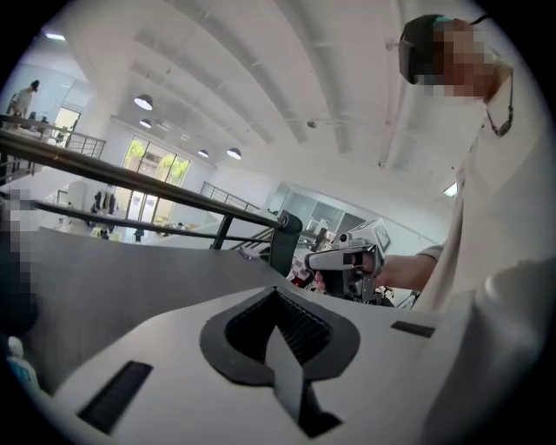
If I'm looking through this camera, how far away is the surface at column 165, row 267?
about 40.6 centimeters

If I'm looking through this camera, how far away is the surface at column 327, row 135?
about 291.0 centimeters

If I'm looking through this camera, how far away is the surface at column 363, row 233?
about 23.3 centimeters

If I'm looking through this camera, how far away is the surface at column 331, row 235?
about 455.8 centimeters

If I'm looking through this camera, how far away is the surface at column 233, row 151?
about 377.3 centimeters

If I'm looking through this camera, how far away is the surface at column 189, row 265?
about 50.0 centimeters

